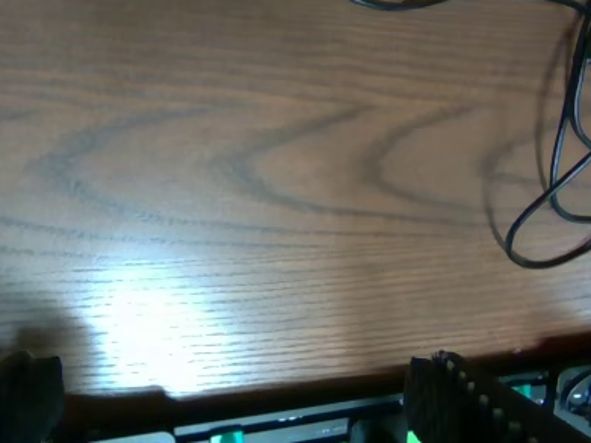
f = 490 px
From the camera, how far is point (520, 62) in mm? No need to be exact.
~375 mm.
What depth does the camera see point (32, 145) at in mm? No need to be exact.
~271 mm.
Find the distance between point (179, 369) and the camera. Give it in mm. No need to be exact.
~334 mm.
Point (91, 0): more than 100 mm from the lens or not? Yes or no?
Yes.
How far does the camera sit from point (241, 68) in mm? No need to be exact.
~305 mm.
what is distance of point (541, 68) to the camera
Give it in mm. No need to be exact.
~382 mm.
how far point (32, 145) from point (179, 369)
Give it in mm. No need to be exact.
~176 mm.
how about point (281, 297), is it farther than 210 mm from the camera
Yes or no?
Yes.
